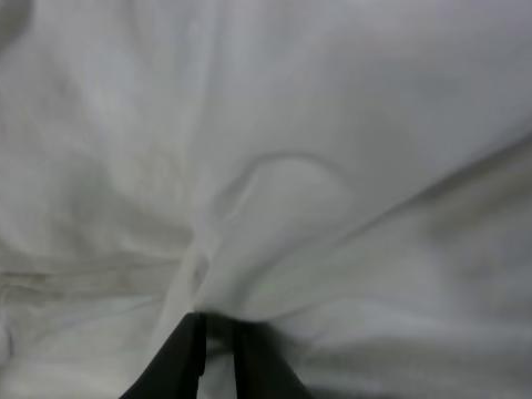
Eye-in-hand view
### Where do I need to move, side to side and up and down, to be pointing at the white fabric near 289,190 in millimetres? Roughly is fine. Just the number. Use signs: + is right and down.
19, -34

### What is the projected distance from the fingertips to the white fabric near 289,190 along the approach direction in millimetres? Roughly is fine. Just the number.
16

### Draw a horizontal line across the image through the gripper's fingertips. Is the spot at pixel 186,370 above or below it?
below

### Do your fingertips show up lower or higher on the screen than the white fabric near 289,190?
lower

